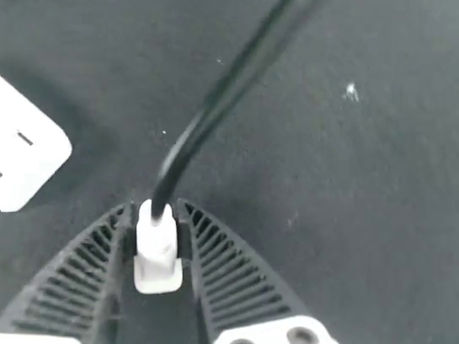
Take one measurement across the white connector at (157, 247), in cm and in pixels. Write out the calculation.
Real size: about 1.2 cm
Edge pixels: (136, 247), (177, 247)
Size in the image = 177 - 136 = 41 px
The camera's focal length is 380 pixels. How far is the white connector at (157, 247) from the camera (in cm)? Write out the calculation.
Distance from the camera = focal length * real size / size in the image = 380 * 1.2 / 41 = 11.1 cm
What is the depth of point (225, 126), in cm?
14.3
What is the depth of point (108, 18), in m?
0.15
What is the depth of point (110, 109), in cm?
14.6
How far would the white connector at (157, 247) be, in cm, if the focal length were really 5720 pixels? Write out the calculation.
Distance from the camera = focal length * real size / size in the image = 5720 * 1.2 / 41 = 167.4 cm
